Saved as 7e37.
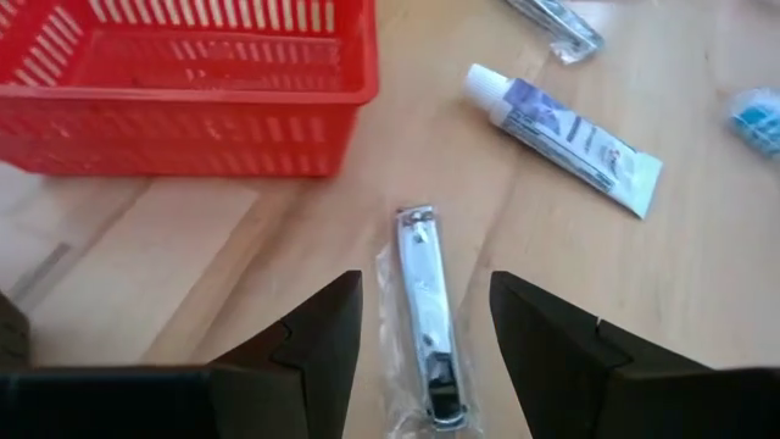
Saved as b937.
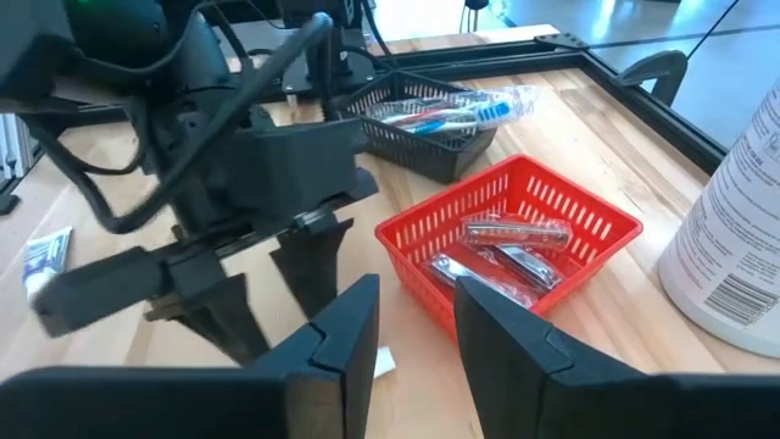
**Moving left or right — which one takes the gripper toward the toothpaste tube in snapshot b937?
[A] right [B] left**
B

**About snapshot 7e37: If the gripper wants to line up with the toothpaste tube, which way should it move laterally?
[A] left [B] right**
B

